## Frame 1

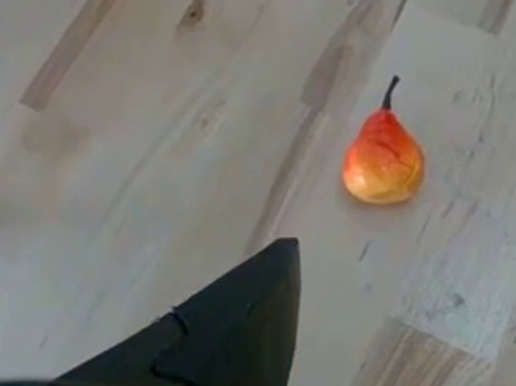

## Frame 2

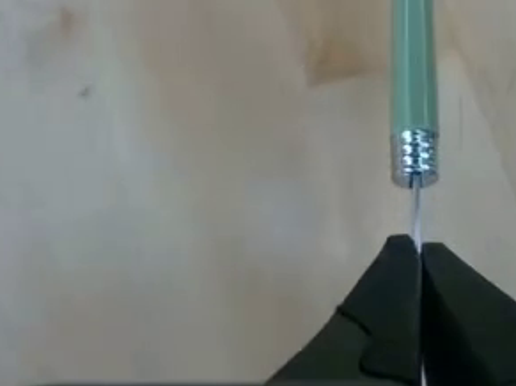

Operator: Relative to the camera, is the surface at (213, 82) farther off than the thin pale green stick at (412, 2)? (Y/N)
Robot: Y
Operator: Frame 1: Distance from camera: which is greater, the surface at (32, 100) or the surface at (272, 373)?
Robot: the surface at (32, 100)
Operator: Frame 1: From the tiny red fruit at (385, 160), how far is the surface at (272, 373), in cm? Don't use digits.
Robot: thirteen centimetres
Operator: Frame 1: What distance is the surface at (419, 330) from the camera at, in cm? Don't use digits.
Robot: twenty centimetres
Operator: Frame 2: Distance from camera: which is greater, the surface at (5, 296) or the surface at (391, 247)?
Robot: the surface at (5, 296)
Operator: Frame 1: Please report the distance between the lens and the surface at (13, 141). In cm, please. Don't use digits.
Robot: twenty-six centimetres
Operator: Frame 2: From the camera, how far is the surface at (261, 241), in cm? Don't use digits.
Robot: fourteen centimetres
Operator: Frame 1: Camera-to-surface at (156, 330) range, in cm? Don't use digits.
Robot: seven centimetres
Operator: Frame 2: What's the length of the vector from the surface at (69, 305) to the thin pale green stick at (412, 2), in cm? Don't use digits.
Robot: ten centimetres
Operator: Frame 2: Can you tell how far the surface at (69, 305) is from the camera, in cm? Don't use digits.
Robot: fourteen centimetres
